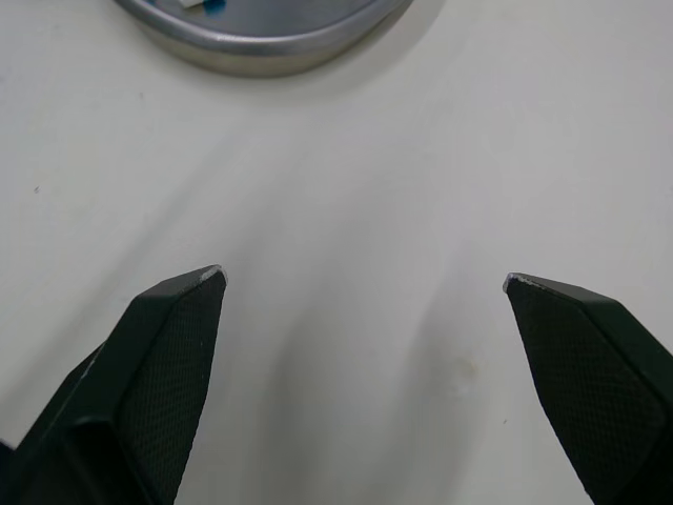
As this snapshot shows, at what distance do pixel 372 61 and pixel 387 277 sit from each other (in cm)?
9.2

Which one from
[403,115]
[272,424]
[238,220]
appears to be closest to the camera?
[272,424]

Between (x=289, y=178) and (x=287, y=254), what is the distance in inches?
1.15

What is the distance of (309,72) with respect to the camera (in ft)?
0.543

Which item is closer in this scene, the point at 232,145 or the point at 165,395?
the point at 165,395

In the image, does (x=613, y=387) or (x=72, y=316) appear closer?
(x=613, y=387)

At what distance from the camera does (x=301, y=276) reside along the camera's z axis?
140 millimetres

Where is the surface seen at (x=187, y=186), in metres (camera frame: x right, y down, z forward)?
(-0.053, -0.024, 0.144)

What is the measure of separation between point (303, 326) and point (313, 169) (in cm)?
5.8

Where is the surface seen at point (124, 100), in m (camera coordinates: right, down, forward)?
(-0.079, -0.057, 0.151)

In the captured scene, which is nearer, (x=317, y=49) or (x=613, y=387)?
(x=613, y=387)

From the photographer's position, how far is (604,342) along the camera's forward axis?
67 mm

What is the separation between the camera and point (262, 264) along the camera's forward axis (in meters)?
0.139

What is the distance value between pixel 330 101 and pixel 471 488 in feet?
0.474

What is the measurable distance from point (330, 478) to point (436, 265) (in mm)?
78

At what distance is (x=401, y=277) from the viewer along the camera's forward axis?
145 millimetres

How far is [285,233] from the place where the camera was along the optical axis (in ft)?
0.471

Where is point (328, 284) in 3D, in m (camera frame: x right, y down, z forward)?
(-0.003, 0.010, 0.140)

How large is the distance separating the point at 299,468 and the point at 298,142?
111 millimetres

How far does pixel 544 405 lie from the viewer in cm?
8.6

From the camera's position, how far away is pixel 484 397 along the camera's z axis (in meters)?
0.135

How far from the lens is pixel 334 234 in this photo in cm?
14.6

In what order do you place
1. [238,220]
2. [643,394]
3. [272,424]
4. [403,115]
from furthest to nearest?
1. [403,115]
2. [238,220]
3. [272,424]
4. [643,394]
